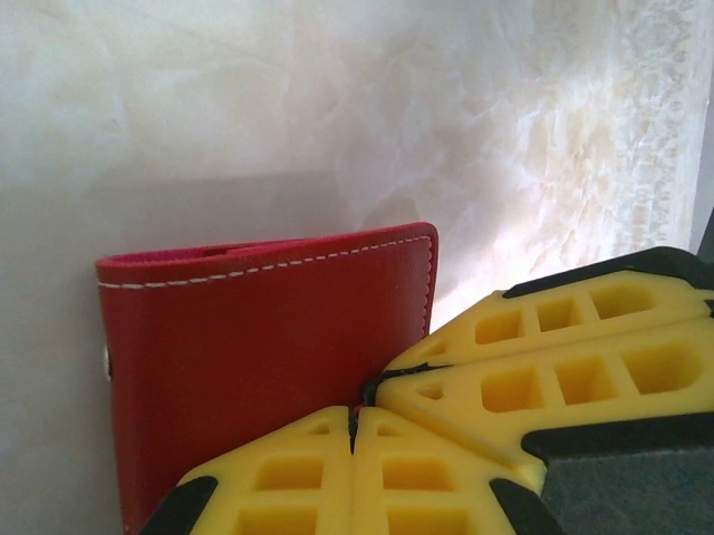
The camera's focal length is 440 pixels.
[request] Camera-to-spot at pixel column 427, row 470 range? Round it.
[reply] 7 cm
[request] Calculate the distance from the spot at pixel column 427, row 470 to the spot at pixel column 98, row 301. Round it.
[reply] 6 cm
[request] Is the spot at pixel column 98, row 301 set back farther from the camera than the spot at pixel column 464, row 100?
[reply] no
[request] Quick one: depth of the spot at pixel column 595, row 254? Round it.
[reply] 27 cm
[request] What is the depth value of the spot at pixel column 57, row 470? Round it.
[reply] 7 cm
